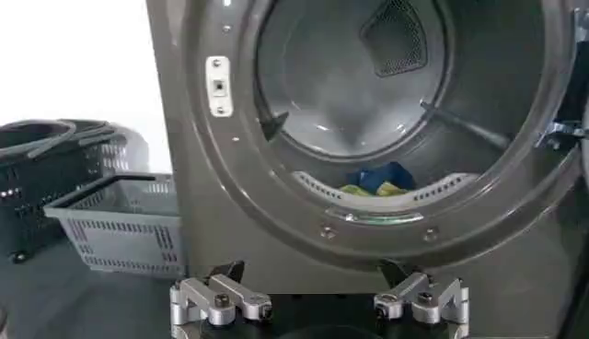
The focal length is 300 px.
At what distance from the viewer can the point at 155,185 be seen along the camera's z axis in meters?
0.628

